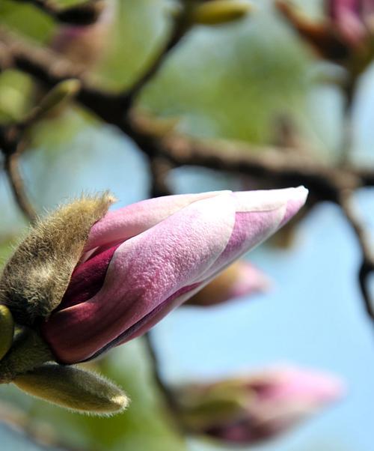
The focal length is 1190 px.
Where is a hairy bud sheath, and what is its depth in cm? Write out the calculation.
Position in the image: (73, 389)
Opposite edges: (16, 377), (127, 402)
Size in pixels = sqrt((127 - 16)^2 + (402 - 377)^2) = 114 px
Real size: about 2.3 cm
Depth = focal length * real size / size in pixels = 1190 * 2.3 / 114 = 24.0 cm
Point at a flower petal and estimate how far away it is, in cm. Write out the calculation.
Position in the image: (143, 277)
Opposite edges: (55, 352), (232, 202)
Size in pixels = sqrt((232 - 55)^2 + (352 - 202)^2) = 232 px
Real size: about 4.7 cm
Depth = focal length * real size / size in pixels = 1190 * 4.7 / 232 = 24.1 cm
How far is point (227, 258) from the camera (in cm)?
25.3
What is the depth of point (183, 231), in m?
0.243
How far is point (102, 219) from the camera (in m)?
0.248
